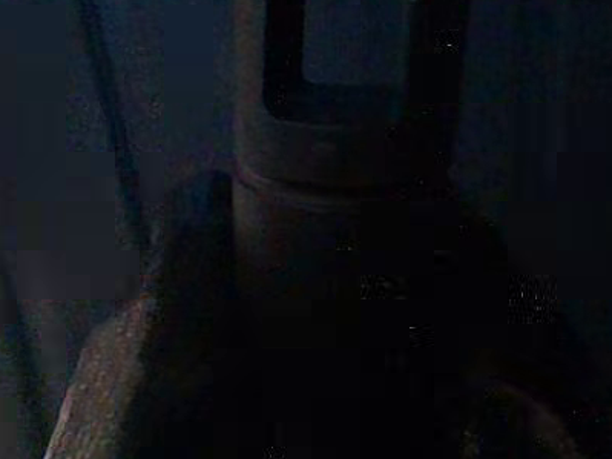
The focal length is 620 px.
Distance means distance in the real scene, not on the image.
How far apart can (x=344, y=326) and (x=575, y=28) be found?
443 millimetres

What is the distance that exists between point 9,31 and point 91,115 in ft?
0.27

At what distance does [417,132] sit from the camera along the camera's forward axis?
0.06 m

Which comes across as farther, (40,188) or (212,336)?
(40,188)

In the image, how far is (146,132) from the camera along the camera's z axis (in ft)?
1.51

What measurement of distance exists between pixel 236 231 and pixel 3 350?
0.55m

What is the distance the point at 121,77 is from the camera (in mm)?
439

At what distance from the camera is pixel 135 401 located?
0.06 metres

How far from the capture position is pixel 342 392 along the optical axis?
0.229 feet

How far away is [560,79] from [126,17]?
316 millimetres

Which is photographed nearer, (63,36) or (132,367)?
(132,367)

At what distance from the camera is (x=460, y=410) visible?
65 millimetres

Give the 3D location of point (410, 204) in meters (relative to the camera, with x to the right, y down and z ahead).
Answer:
(0.010, -0.003, 0.064)

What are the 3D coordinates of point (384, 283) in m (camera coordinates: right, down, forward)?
(0.008, 0.005, 0.066)

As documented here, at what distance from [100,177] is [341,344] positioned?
17.36 inches

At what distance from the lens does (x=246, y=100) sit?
0.07 m

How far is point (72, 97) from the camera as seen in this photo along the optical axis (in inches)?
17.38

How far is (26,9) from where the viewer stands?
16.03 inches

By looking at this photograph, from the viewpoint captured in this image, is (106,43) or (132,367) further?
(106,43)

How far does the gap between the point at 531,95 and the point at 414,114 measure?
1.446 feet

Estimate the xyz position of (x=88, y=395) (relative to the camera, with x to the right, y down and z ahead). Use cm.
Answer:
(-2.2, 1.6, 6.2)
